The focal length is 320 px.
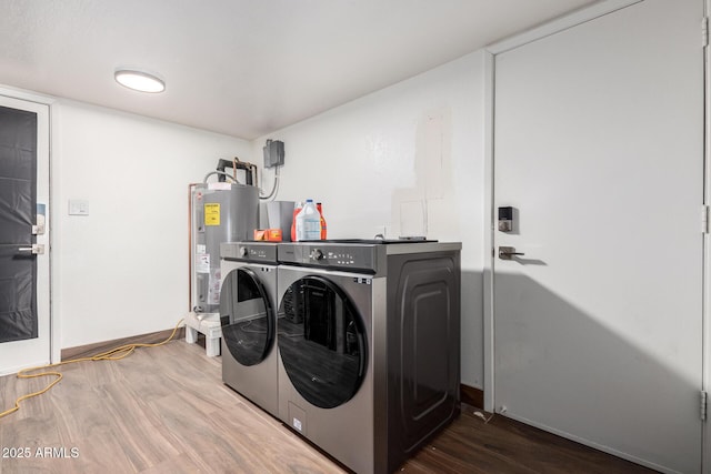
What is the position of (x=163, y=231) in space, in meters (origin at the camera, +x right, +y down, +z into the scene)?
(-1.78, -0.05, 3.01)

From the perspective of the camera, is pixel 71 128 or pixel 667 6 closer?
pixel 667 6

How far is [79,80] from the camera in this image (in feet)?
7.23

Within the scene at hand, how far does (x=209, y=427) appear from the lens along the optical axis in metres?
1.61

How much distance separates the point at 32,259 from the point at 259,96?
6.73 feet

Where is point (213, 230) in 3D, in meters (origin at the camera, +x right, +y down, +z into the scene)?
(-1.20, -0.06, 2.73)

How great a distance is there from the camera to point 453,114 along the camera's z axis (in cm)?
196

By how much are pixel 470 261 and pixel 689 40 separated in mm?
1279

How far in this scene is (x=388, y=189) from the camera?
7.59ft

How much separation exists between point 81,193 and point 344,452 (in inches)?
109

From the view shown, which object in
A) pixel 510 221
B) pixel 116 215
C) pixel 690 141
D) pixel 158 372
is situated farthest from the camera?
pixel 116 215

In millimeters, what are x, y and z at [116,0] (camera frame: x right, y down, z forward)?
(-1074, -1062, 1449)

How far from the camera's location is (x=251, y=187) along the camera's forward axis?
293 centimetres

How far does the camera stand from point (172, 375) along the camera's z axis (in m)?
2.21

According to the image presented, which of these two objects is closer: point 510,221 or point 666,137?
point 666,137

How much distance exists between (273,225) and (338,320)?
109 centimetres

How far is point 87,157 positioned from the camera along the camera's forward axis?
2.60 m

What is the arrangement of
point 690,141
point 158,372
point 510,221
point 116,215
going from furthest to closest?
point 116,215 > point 158,372 > point 510,221 > point 690,141

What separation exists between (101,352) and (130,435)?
148cm

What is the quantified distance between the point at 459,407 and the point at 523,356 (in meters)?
0.44

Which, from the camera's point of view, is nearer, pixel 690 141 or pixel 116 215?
pixel 690 141

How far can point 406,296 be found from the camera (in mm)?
1348

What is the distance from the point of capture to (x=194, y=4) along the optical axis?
1486mm
